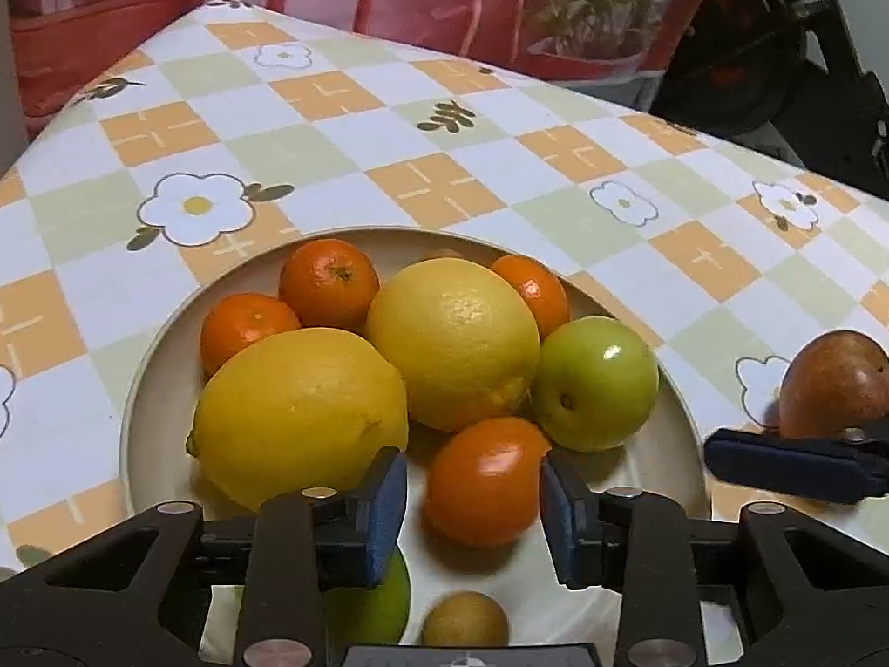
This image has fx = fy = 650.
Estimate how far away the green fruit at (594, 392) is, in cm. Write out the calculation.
Real span: about 4.8 cm
Endpoints: (580, 452), (613, 318)
Span in the image = sqrt((613 - 580)^2 + (452 - 318)^2) = 138 px
Depth = focal length * real span / span in the image = 650 * 4.8 / 138 = 22.6 cm
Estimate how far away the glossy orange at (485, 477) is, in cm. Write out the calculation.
Real span: about 4.1 cm
Endpoints: (472, 549), (497, 418)
Span in the image = sqrt((497 - 472)^2 + (549 - 418)^2) = 133 px
Depth = focal length * real span / span in the image = 650 * 4.1 / 133 = 20.0 cm
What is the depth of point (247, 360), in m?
0.17
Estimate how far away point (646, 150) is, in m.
0.44
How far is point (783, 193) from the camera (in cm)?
45.3
